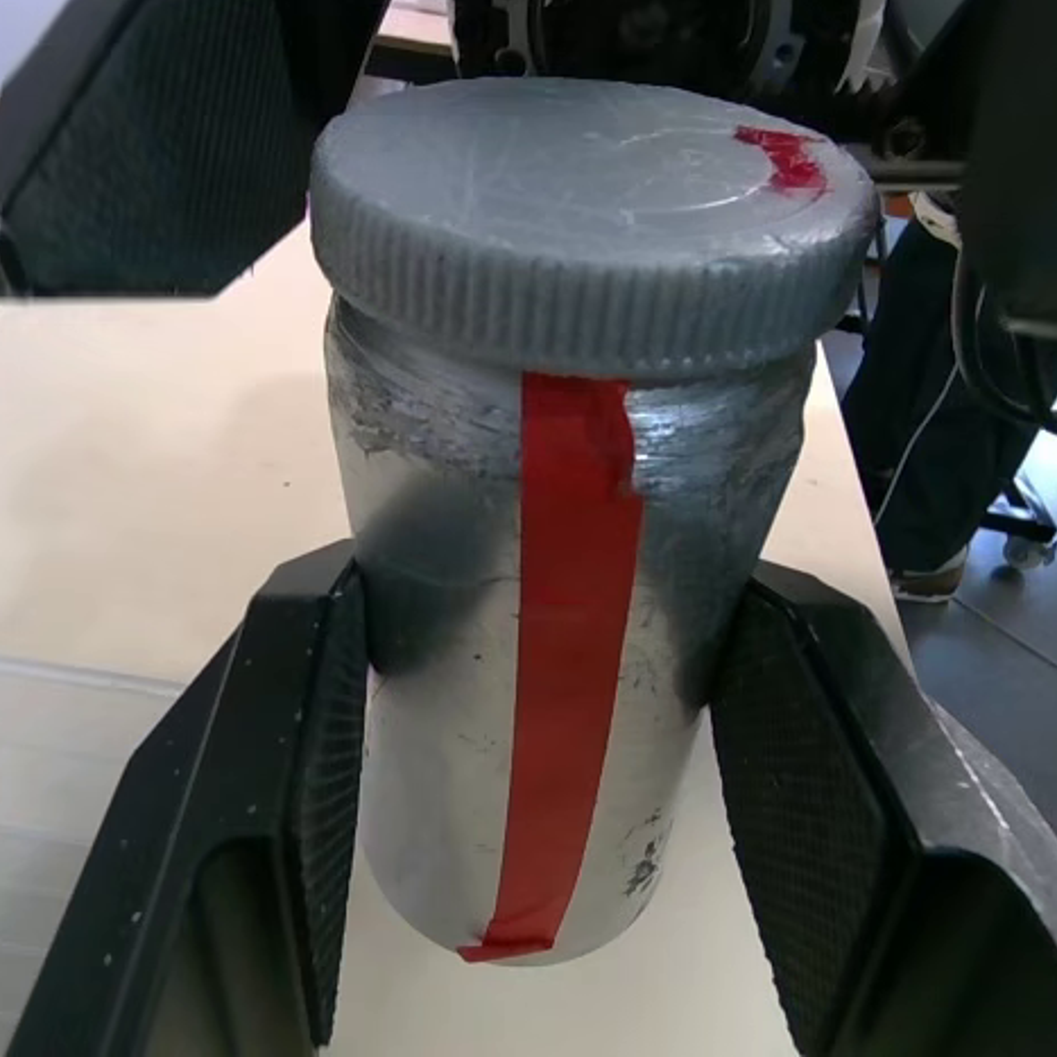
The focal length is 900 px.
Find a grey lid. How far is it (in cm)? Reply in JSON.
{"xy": [535, 225], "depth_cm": 6.2}
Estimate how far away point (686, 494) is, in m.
0.07
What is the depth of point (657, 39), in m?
0.10
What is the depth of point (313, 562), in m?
0.09
